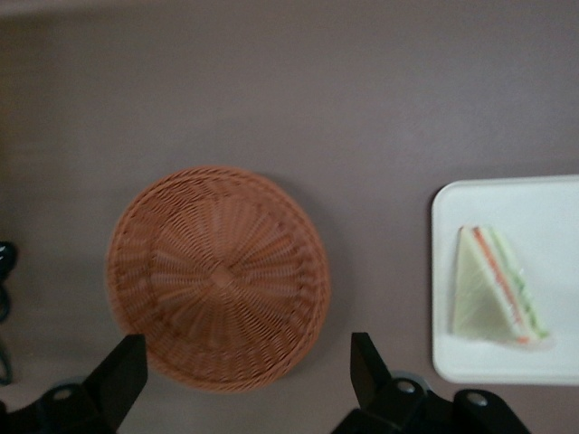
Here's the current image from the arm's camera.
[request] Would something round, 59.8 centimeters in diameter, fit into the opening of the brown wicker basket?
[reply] No
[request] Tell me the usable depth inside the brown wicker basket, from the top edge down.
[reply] 4.2 centimeters
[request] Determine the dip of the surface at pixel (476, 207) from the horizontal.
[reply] 1 deg
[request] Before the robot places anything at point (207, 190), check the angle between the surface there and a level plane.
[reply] 56 deg
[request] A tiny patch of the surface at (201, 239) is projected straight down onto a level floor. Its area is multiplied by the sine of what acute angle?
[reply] 88 deg
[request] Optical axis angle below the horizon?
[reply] 81 deg
